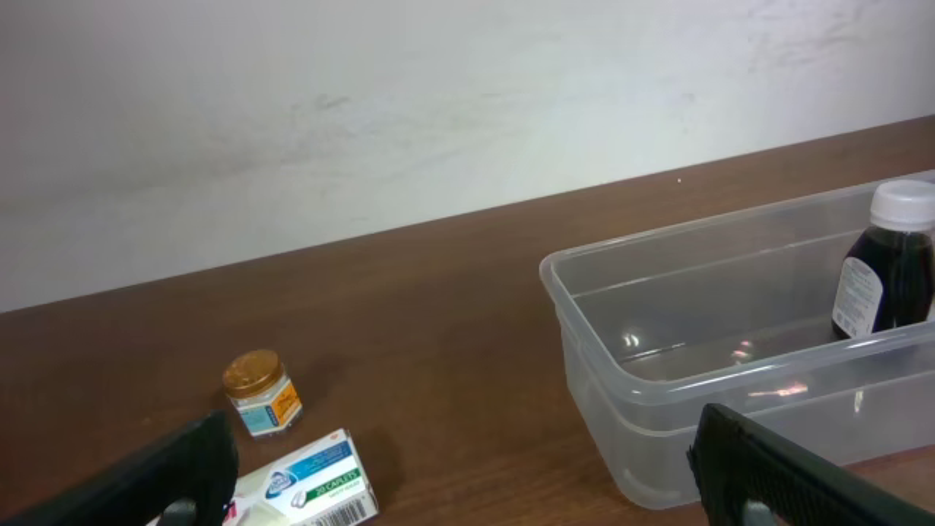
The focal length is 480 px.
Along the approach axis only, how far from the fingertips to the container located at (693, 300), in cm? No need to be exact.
22 cm
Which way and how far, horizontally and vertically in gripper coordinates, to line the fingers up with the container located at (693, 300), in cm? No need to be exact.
Right by 16 cm, then down by 10 cm
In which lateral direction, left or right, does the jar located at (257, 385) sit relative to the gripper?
Left
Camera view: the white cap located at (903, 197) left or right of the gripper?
Right
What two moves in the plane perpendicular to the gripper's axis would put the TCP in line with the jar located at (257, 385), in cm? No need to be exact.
Left by 14 cm, then down by 14 cm
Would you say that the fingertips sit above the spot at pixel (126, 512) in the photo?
Yes
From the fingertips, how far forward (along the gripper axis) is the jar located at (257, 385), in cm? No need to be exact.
17 cm
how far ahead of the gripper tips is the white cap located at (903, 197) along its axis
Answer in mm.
187 mm
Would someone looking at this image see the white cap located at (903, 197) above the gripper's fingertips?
Yes
